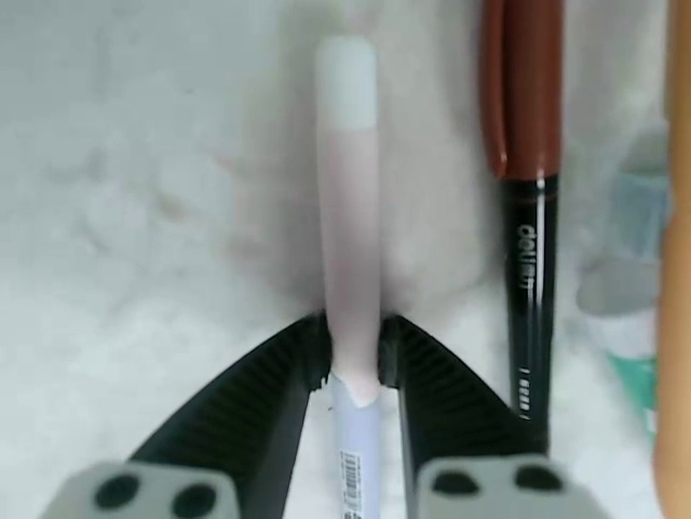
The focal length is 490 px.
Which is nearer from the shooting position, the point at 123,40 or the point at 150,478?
the point at 150,478

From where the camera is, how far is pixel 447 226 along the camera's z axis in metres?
0.130

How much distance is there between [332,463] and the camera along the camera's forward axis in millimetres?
163

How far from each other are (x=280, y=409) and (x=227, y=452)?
0.014m

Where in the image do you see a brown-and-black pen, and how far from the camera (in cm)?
(528, 162), 11.6 cm

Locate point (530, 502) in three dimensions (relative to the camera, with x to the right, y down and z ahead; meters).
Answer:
(0.025, 0.035, 0.071)

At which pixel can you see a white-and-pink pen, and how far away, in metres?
(352, 195), 0.118 metres

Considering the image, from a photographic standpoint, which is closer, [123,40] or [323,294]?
[123,40]

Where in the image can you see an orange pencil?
[678, 217]

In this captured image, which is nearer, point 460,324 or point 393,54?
point 393,54

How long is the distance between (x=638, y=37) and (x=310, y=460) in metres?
0.152

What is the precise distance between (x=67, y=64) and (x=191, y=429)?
3.24 inches

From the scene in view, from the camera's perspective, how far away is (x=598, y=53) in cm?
11.6

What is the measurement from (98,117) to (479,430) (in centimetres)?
10.5

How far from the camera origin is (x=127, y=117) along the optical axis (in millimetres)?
111

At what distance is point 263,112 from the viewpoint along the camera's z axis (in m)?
0.113

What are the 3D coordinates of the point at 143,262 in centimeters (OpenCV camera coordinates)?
(-5.5, 0.1, 12.5)

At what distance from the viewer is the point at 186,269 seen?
0.127m

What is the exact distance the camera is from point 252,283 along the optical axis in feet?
0.429

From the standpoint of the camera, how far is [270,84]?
0.110 metres
